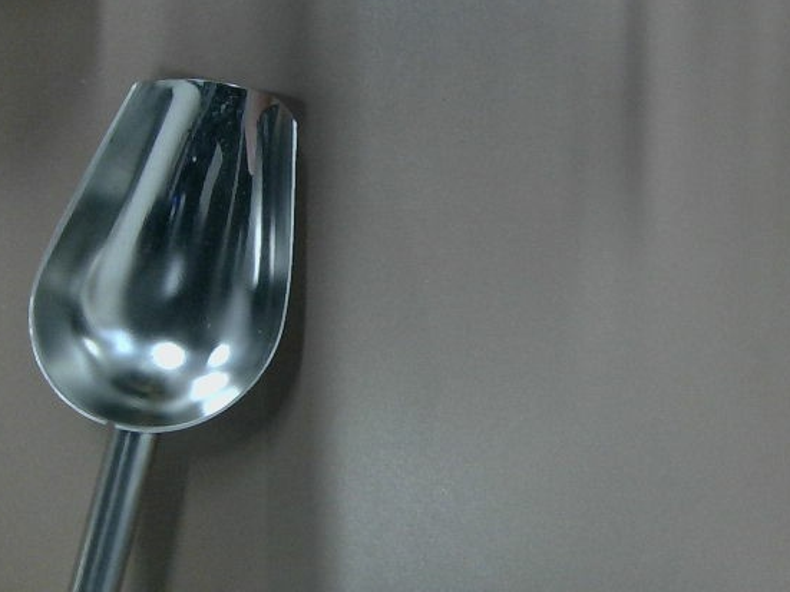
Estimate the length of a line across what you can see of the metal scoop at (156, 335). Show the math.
True size ~ 9.3 cm
Endpoints: (38, 276), (252, 383)
Apparent size = sqrt((252 - 38)**2 + (383 - 276)**2) = 239 px
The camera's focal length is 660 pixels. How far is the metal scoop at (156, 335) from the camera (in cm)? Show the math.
Depth = focal length * true size / apparent size = 660 * 9.3 / 239 = 25.7 cm
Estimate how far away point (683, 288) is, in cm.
30.8
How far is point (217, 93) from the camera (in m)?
0.28
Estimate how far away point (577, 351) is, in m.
0.31
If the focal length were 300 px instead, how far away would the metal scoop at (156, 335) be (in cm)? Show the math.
Depth = focal length * true size / apparent size = 300 * 9.3 / 239 = 11.7 cm
